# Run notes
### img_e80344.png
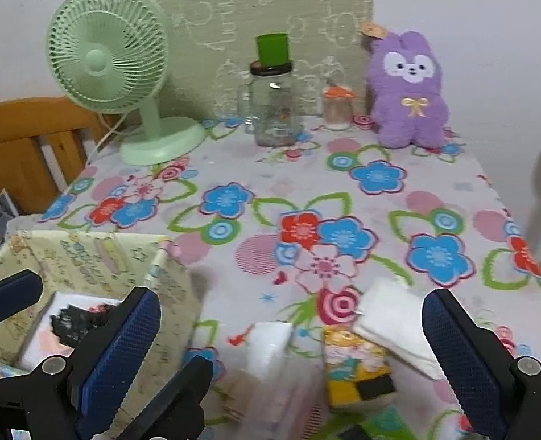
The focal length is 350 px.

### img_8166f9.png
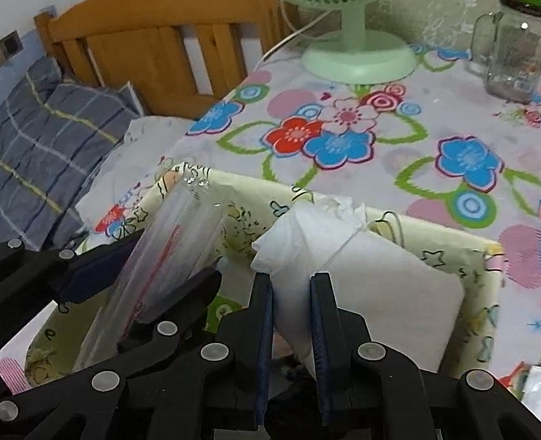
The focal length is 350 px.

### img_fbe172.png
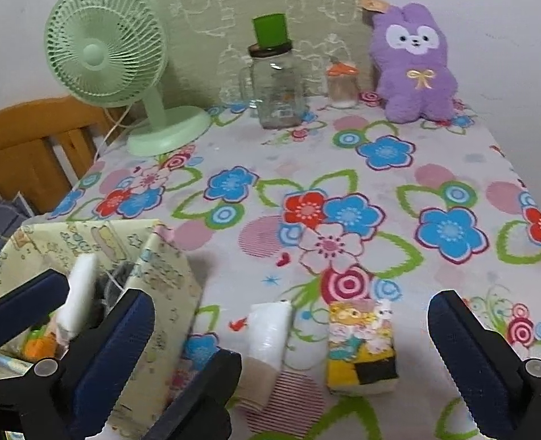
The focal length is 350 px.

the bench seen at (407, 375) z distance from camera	23 cm
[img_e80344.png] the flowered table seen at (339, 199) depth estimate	46 cm
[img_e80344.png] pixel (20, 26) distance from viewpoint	59 cm
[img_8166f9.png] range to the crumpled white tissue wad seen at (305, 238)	12 cm
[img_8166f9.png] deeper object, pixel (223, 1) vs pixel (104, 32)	Pixel (104, 32)
